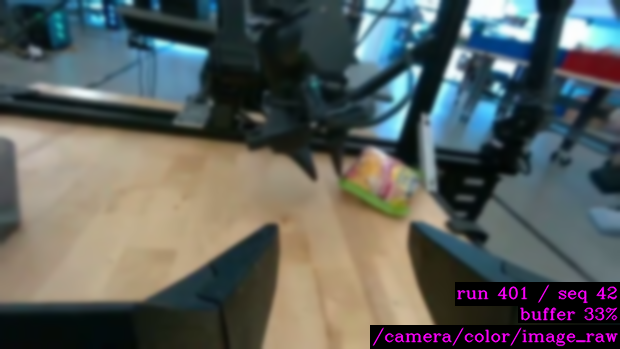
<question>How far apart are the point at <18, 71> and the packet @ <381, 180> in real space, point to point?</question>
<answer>385.7cm.</answer>
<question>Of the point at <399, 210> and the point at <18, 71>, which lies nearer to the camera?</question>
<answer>The point at <399, 210>.</answer>
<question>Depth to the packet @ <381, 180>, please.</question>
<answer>46.3cm.</answer>
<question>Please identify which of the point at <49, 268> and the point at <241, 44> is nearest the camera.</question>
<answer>The point at <49, 268>.</answer>
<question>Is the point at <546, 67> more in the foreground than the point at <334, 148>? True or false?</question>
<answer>False.</answer>
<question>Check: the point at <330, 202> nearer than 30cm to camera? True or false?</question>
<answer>False.</answer>
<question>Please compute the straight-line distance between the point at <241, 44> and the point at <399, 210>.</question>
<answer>36.1cm.</answer>
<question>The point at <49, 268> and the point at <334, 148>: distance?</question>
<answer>31.7cm.</answer>
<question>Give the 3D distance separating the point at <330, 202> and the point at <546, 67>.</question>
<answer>51.6cm.</answer>
